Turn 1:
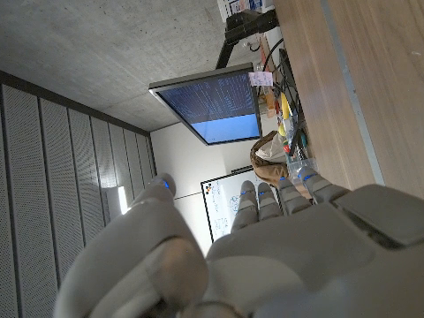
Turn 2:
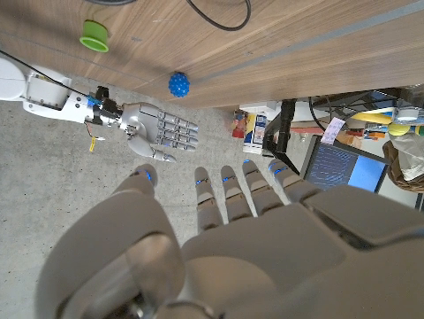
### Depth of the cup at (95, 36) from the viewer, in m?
Depth: 0.37m.

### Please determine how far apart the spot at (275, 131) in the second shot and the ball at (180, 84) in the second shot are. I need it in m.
They're about 0.52m apart.

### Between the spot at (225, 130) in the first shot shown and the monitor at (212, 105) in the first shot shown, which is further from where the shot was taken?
It's the spot at (225, 130) in the first shot shown.

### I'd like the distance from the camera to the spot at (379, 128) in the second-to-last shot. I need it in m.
The spot at (379, 128) in the second-to-last shot sits about 0.19m away.

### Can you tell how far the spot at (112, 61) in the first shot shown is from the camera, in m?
It's about 1.43m away.

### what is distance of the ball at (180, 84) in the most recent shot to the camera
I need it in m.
It's about 0.55m away.

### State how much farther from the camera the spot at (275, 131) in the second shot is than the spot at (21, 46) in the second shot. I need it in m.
Approximately 0.35m.

